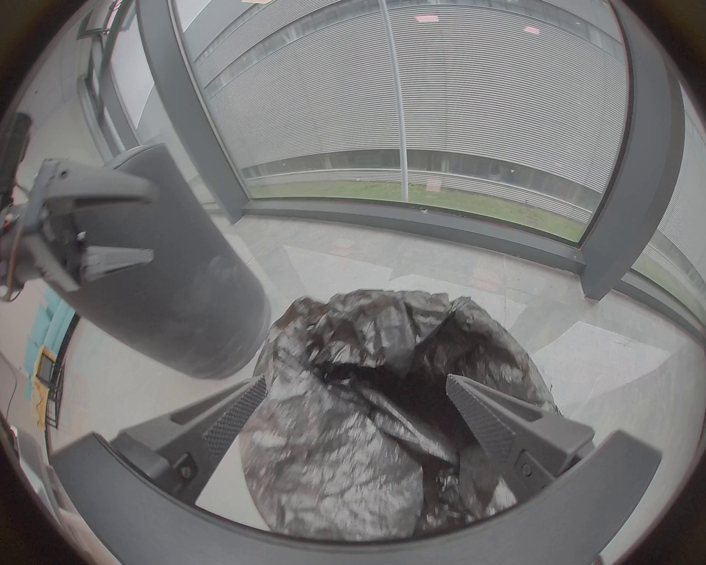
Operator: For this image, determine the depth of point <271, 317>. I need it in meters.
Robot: about 0.461 meters
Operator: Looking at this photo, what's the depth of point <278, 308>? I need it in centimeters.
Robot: about 47.4 centimeters
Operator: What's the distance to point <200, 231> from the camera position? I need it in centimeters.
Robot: about 25.4 centimeters
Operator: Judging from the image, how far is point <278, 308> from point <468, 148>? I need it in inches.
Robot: about 25.2 inches
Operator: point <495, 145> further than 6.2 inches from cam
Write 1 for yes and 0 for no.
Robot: 1
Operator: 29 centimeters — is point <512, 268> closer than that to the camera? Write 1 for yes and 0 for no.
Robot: 0
